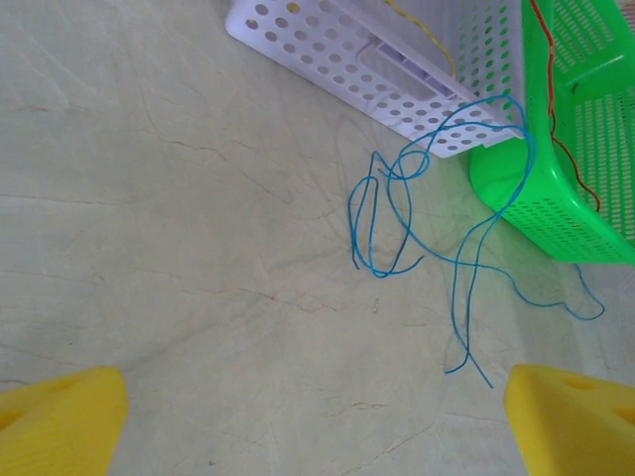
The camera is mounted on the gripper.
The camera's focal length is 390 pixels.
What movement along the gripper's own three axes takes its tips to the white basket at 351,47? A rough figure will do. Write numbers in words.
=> three centimetres to the right, seven centimetres up and twenty-three centimetres forward
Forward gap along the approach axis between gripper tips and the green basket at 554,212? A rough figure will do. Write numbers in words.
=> twenty-six centimetres
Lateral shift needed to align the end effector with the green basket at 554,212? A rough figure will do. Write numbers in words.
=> twenty-two centimetres to the right
